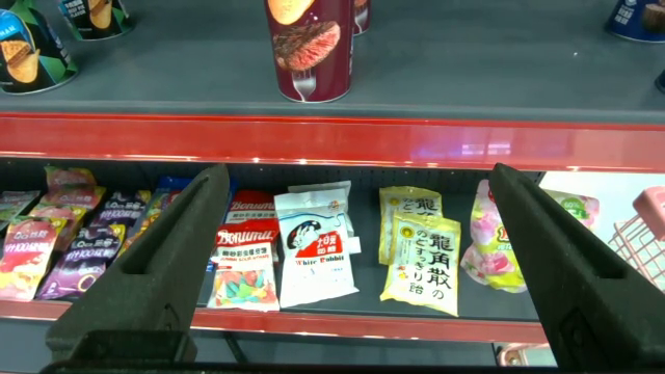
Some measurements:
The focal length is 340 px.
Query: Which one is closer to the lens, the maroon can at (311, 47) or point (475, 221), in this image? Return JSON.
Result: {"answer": "maroon can at (311, 47)"}
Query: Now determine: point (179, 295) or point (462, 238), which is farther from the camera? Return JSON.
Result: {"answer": "point (462, 238)"}
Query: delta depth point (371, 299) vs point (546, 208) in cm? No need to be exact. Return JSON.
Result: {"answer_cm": 50}
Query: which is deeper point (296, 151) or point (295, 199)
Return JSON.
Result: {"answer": "point (295, 199)"}
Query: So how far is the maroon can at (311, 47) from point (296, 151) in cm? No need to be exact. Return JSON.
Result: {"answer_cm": 8}
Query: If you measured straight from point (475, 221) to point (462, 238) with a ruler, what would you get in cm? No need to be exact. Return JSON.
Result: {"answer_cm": 14}
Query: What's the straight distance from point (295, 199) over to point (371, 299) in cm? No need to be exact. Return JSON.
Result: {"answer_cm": 23}
